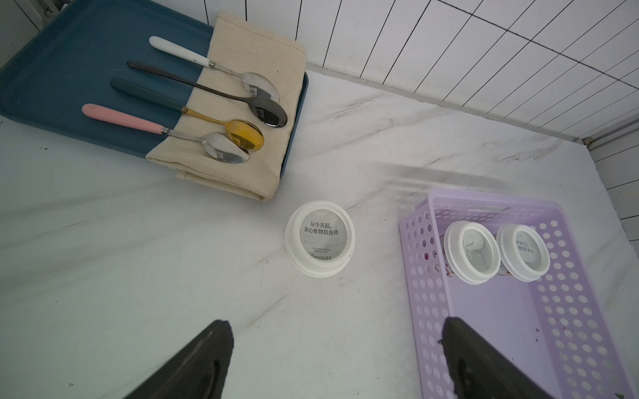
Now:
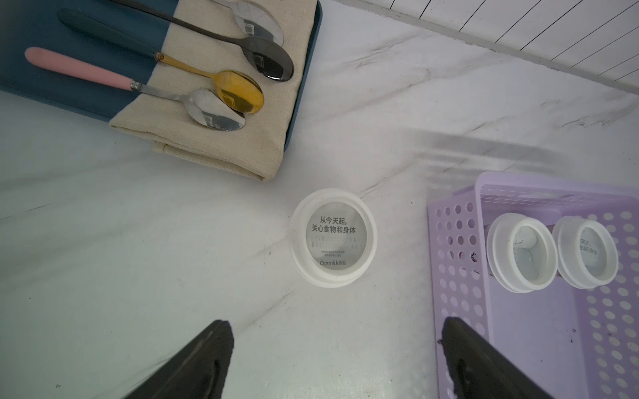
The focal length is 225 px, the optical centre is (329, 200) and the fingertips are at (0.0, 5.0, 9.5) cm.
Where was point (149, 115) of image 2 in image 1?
[176, 150]
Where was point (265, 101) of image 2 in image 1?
[265, 142]
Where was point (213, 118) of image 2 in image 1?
[223, 154]
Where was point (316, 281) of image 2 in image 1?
[308, 270]
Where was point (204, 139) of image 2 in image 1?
[218, 167]
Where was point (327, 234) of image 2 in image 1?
[316, 235]
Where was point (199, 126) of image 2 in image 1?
[214, 159]
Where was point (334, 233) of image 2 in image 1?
[321, 234]
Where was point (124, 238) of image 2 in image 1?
[143, 249]
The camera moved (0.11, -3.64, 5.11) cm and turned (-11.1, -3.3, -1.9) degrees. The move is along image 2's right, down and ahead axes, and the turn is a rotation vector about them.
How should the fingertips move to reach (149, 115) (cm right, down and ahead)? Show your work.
Match in image 1: (176, 150)
Lens distortion: small
Corrected for the turn = (176, 150) rotated by (11.1, 3.3, 1.9) degrees = (188, 99)
Parallax in x = 188 - 149 = 39 px
Pixels from centre = 188 - 329 = -141 px
Depth = (focal length * move right - pixels from centre * move ahead) / parallax = (225 * 0.11 - (-141) * 5.11) / 39 = (24.75 - (-720.51)) / 39 = 745.26 / 39 = 19.1 cm
Right of the camera ~ -15.3 cm
Down from the camera ~ -6.8 cm
Offset = (right, down, depth) - fingertips = (-15.3, -6.8, 19.1) - (0.0, 5.0, 9.5) = (-15.3, -11.8, 9.6) cm
Between the fingers? no
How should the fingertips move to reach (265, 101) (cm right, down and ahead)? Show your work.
Match in image 1: (265, 142)
Lens distortion: small
Corrected for the turn = (265, 142) rotated by (11.1, 3.3, 1.9) degrees = (277, 92)
Parallax in x = 277 - 265 = 12 px
Pixels from centre = 277 - 329 = -52 px
Depth = (focal length * move right - pixels from centre * move ahead) / parallax = (225 * 0.11 - (-52) * 5.11) / 12 = (24.75 - (-265.72)) / 12 = 290.47 / 12 = 24.2 cm
Right of the camera ~ -6.9 cm
Down from the camera ~ -10.0 cm
Offset = (right, down, depth) - fingertips = (-6.9, -10.0, 24.2) - (0.0, 5.0, 9.5) = (-6.9, -15.0, 14.7) cm
Between the fingers? no
